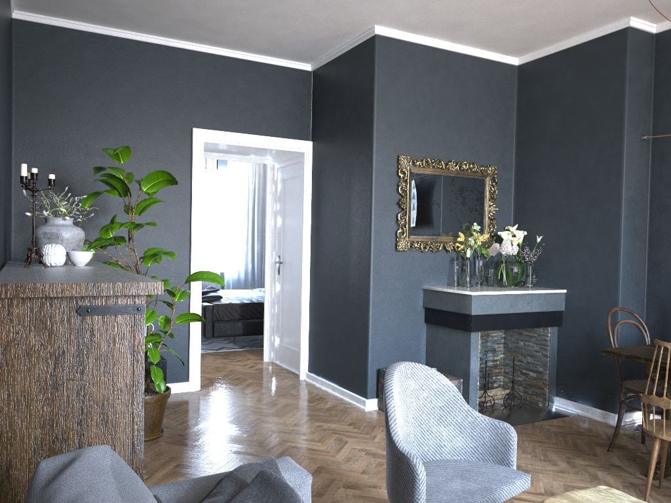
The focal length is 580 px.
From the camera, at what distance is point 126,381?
1754 millimetres

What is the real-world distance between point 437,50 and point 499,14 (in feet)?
2.23

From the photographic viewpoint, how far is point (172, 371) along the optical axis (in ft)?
16.4

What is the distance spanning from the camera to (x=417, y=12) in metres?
4.23

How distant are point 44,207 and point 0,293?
328cm

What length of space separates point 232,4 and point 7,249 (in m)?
2.28

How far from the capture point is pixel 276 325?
6.33m

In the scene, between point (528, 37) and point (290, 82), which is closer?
point (528, 37)

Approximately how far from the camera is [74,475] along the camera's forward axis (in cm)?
125

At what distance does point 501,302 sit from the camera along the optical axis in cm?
443

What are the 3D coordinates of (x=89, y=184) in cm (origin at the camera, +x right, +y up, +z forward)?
(-197, 61, 464)

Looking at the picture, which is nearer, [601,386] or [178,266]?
[601,386]

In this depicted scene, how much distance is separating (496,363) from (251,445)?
2.47m

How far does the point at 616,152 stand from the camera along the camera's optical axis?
4350mm

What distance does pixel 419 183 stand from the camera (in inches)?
187

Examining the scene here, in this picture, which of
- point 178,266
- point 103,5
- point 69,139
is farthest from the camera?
point 178,266

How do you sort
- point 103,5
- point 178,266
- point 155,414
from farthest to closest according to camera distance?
1. point 178,266
2. point 103,5
3. point 155,414

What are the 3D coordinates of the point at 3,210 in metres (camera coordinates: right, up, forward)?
(-1.73, 0.26, 3.03)

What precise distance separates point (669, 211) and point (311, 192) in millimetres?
2976

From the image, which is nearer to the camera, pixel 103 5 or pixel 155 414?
pixel 155 414

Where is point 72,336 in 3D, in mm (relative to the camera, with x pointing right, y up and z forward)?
(-761, -219, 1680)

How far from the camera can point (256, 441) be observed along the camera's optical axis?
3.81 meters

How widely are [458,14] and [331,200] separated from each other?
1.82 m
